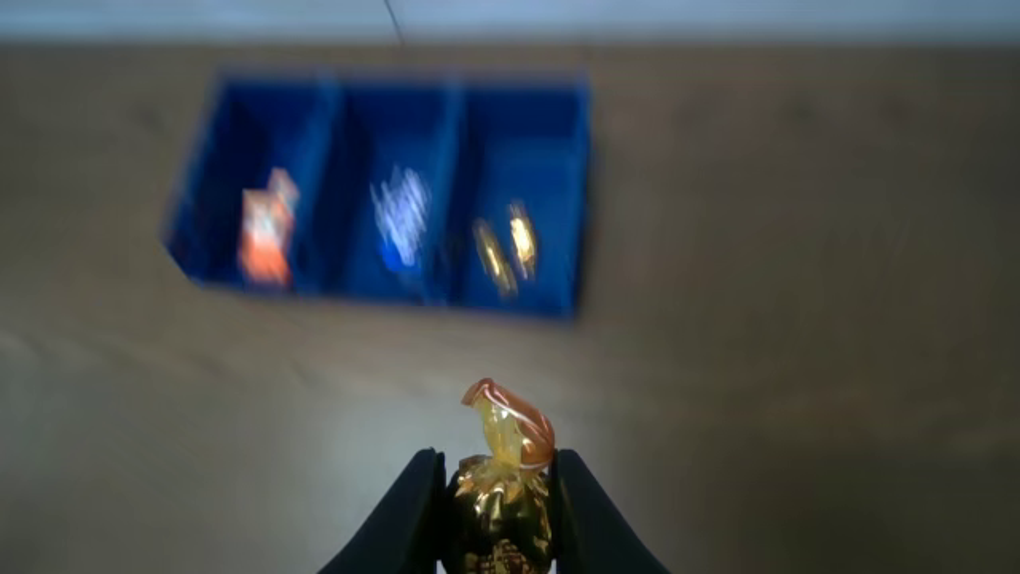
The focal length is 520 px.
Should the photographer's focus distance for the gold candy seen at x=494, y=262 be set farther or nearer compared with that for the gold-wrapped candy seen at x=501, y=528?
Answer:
Farther
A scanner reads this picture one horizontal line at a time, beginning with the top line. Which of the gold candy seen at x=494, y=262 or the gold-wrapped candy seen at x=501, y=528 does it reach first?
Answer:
The gold candy
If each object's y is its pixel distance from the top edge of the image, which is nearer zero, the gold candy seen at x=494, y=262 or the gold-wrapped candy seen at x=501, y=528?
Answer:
The gold candy
